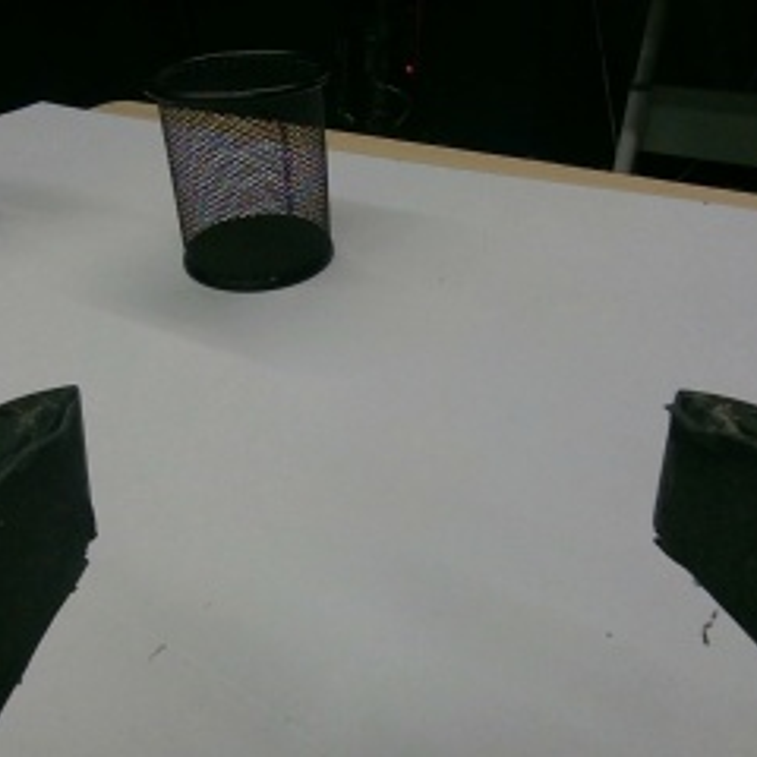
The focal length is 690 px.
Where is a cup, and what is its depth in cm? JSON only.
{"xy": [241, 99], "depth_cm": 29.3}
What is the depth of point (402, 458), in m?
0.248
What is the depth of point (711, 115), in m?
1.366
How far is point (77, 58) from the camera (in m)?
1.605
